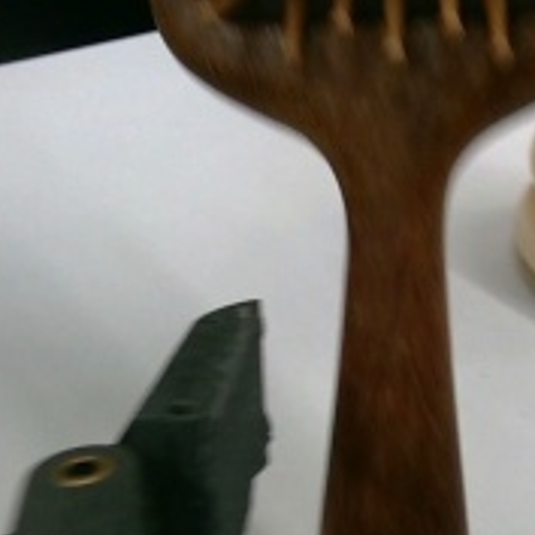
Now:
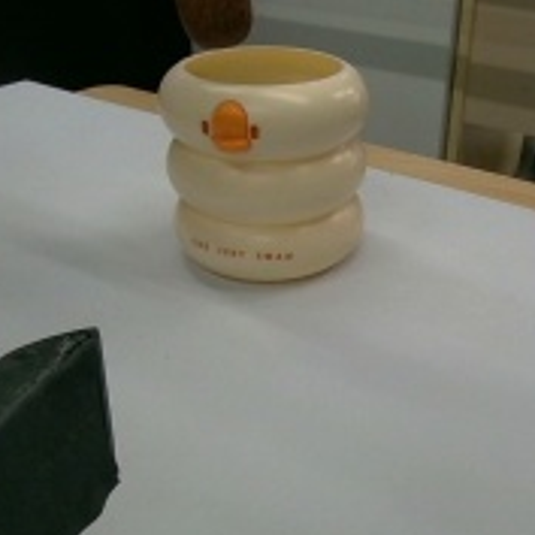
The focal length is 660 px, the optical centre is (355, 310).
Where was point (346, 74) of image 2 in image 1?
out of view
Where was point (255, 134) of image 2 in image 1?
out of view
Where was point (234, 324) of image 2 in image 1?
out of view
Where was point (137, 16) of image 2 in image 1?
out of view
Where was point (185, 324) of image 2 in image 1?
out of view
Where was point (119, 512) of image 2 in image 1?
out of view
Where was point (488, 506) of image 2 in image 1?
out of view
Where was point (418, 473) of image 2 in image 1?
out of view
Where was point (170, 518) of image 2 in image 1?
out of view
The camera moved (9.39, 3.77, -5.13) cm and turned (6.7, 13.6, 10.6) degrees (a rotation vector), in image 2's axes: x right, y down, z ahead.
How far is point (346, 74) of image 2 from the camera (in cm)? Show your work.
Same point in image 1: out of view, so can't triangulate
Estimated depth ≈ 31.2 cm
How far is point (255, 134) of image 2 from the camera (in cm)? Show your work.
Same point in image 1: out of view, so can't triangulate
Estimated depth ≈ 28.7 cm
